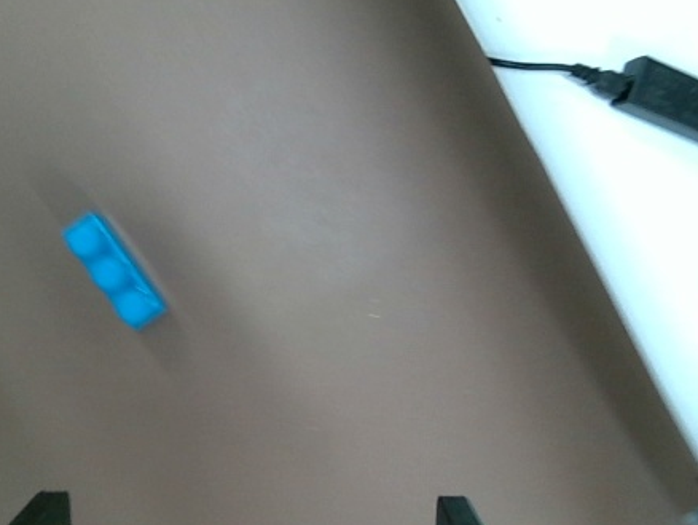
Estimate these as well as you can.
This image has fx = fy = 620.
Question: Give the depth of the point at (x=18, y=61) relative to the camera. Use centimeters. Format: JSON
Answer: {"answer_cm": 49.5}

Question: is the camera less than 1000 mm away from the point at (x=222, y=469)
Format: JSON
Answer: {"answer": true}

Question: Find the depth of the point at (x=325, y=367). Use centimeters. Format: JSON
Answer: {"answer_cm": 56.7}

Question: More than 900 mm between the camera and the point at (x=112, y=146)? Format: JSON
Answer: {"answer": false}

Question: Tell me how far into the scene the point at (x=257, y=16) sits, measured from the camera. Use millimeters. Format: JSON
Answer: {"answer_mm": 527}

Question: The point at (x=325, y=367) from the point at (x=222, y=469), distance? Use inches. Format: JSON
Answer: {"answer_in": 5.3}

